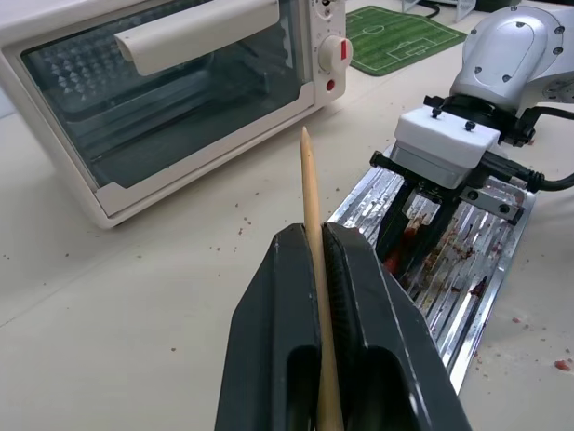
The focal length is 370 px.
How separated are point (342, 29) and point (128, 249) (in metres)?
0.311

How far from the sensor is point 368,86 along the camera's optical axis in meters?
0.497

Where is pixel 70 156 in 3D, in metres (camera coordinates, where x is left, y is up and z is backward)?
(0.166, 0.045, -0.277)

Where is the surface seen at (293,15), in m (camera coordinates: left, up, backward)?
(-0.006, 0.194, -0.351)

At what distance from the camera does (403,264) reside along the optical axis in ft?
0.869

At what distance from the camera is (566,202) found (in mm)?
313

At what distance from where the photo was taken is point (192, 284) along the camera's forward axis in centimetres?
30.0

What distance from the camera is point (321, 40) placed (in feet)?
1.222

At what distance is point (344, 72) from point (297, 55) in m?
0.072

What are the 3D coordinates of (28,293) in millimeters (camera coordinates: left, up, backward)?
(225, -68, -314)

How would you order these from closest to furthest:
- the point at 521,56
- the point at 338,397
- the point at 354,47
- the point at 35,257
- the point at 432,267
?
the point at 338,397 → the point at 521,56 → the point at 432,267 → the point at 35,257 → the point at 354,47

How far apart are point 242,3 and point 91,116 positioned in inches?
5.71

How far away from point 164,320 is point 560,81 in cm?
31.8

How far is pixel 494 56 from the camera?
0.773 feet

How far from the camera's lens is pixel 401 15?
0.653m

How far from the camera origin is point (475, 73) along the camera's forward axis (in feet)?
0.785

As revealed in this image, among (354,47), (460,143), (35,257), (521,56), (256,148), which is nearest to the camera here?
(460,143)

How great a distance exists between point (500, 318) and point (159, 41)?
0.979 feet

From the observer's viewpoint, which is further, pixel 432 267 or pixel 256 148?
pixel 256 148

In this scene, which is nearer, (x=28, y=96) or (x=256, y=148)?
(x=28, y=96)

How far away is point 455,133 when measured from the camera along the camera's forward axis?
7.99 inches

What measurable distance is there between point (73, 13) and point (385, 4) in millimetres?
653
